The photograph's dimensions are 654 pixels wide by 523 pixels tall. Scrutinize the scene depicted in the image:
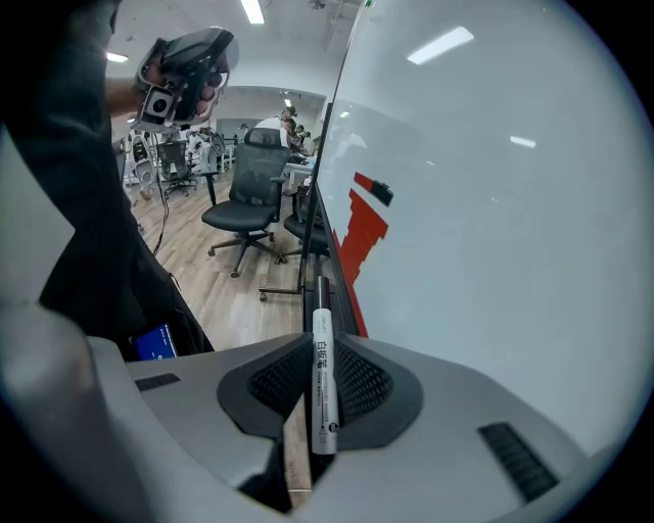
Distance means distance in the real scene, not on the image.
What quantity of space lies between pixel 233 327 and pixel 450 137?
1136 millimetres

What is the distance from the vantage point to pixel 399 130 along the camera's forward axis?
11.5 centimetres

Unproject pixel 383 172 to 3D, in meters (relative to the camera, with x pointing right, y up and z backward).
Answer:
(0.055, 0.090, -0.141)

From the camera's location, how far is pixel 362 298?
15.5 cm

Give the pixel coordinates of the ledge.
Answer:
(332, 252)

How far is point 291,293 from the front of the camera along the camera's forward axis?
1067 mm

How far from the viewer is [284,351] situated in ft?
0.264

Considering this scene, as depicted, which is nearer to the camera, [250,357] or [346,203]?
[250,357]

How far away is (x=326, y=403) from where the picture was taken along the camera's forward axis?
91 millimetres

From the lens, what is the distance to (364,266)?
16.1cm

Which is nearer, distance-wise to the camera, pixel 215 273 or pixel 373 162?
pixel 373 162

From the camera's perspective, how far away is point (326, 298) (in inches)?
4.96

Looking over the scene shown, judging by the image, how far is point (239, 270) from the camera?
1.183 meters

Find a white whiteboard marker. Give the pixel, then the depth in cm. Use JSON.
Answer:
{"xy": [324, 377], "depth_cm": 10.0}

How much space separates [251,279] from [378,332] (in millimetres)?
1217

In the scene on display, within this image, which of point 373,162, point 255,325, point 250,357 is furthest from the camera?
point 255,325

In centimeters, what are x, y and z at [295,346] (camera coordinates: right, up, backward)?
(-2.2, -5.6, -9.1)

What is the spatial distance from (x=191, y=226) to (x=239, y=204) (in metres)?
0.984

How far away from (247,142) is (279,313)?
142.4 cm
